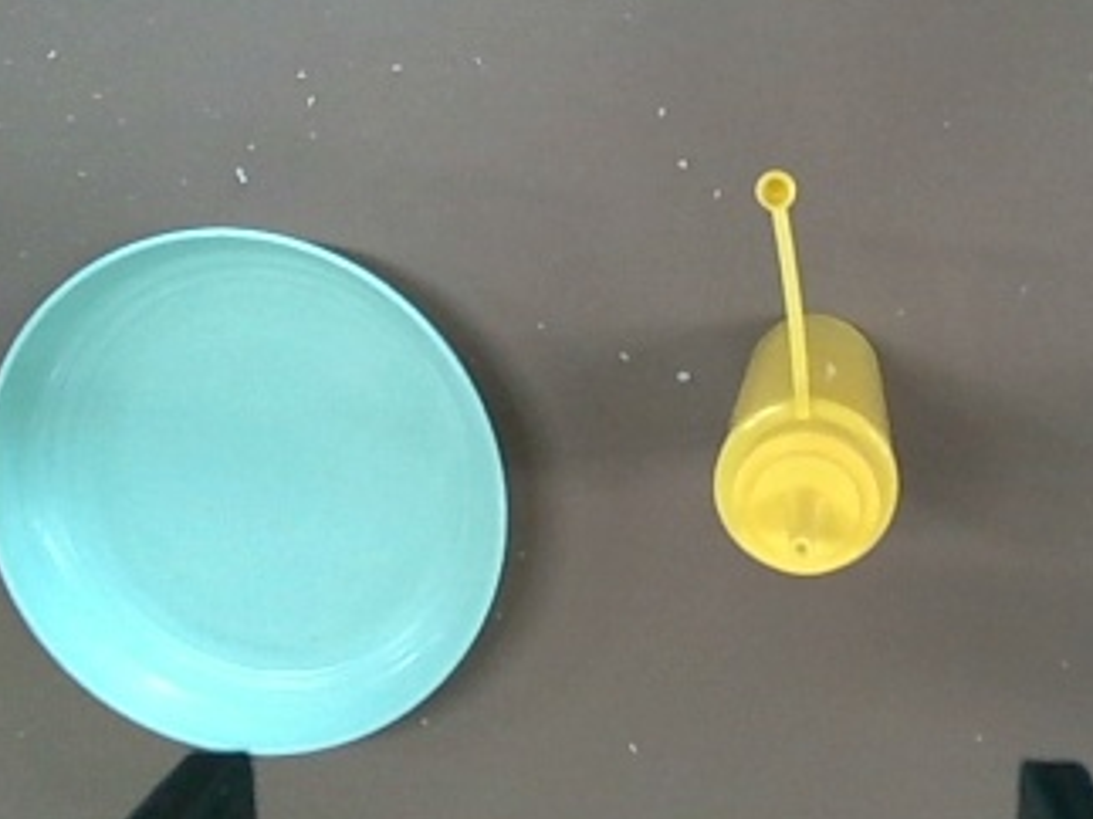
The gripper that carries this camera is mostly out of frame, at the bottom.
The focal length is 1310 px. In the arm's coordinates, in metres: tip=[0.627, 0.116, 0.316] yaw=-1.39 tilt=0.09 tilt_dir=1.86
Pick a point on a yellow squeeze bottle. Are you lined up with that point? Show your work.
Yellow squeeze bottle: pixel (807, 478)
Going straight down, the gripper lands at: (745, 463)
Error right in the picture: about 0.016 m
Error up in the picture: about -0.003 m
Picture right, in the arm's axes = (cos(yaw), sin(yaw)) = (cos(-1.39), sin(-1.39)) = (0.180, -0.984)
Picture up, in the arm's axes = (-sin(yaw), cos(yaw)) = (0.984, 0.180)
Move = error right * picture right + error up * picture up = 0.016 * (0.180, -0.984) + (-0.003) * (0.984, 0.180) = (0.000, -0.016) m
New position = tip + move = (0.627, 0.116) + (0.000, -0.016) = (0.627, 0.100) m
Length of the move = sqrt(0.000^2 + (-0.016)^2) = 0.016 m
Lined up (within 0.02 m)? 0.016 < 0.02, so yes
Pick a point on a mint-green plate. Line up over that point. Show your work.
Mint-green plate: pixel (241, 461)
Going straight down, the gripper lands at: (745, 463)
Error right in the picture: about -0.201 m
Error up in the picture: about -0.035 m
Picture right, in the arm's axes = (cos(yaw), sin(yaw)) = (cos(-1.39), sin(-1.39)) = (0.180, -0.984)
Picture up, in the arm's axes = (-sin(yaw), cos(yaw)) = (0.984, 0.180)
Move = error right * picture right + error up * picture up = -0.201 * (0.180, -0.984) + (-0.035) * (0.984, 0.180) = (-0.071, 0.191) m
New position = tip + move = (0.627, 0.116) + (-0.071, 0.191) = (0.556, 0.307) m
Length of the move = sqrt((-0.071)^2 + 0.191^2) = 0.204 m
Lined up before the move (within 0.02 m)? 0.204 >= 0.02, so no
